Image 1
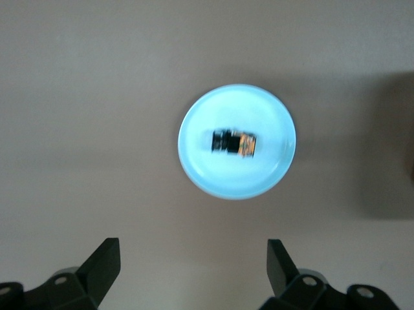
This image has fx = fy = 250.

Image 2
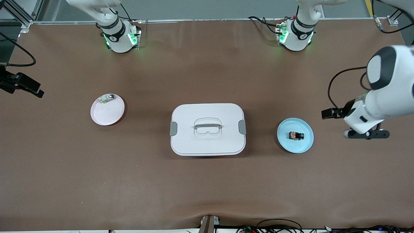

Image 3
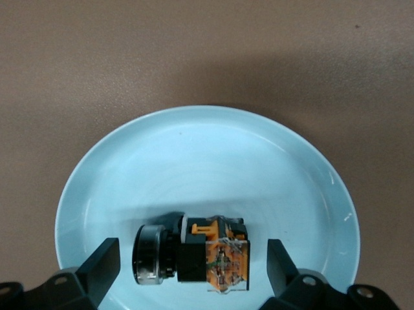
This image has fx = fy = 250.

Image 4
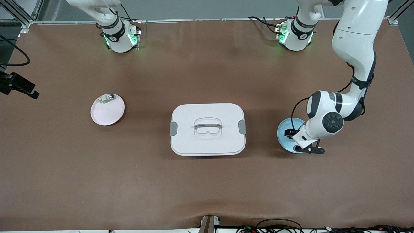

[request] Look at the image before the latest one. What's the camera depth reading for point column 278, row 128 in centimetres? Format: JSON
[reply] {"answer_cm": 13.1}
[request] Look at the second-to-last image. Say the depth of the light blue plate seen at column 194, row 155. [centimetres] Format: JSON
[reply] {"answer_cm": 14.9}
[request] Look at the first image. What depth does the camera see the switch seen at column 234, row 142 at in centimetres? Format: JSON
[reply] {"answer_cm": 38.2}
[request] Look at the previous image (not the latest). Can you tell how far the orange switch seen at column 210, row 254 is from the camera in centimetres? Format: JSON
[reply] {"answer_cm": 13.9}
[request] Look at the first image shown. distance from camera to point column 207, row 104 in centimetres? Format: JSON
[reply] {"answer_cm": 38.9}
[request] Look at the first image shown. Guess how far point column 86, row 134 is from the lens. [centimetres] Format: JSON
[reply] {"answer_cm": 41.7}
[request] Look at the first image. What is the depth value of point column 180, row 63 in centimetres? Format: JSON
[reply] {"answer_cm": 37.8}
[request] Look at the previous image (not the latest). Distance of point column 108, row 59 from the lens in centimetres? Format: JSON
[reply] {"answer_cm": 14.4}
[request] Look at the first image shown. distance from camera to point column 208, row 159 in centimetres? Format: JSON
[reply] {"answer_cm": 42.1}
